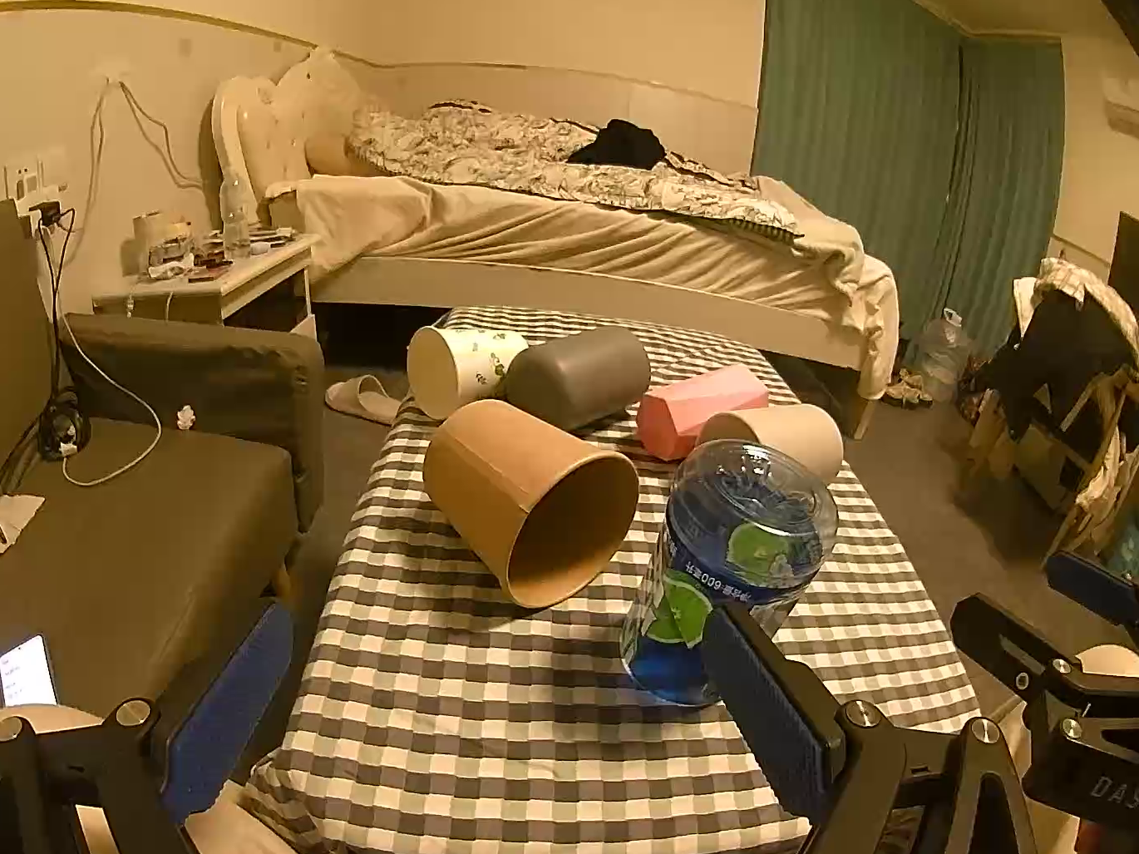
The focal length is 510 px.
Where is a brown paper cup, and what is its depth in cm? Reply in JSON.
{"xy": [532, 498], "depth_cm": 21.0}
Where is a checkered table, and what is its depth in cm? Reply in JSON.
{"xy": [515, 723], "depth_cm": 19.8}
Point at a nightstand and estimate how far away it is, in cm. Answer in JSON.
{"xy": [218, 288], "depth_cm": 81.4}
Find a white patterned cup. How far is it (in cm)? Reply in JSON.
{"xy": [461, 370], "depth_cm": 35.4}
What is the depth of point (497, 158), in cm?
140.9
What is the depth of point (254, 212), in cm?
123.7
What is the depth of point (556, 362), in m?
0.347
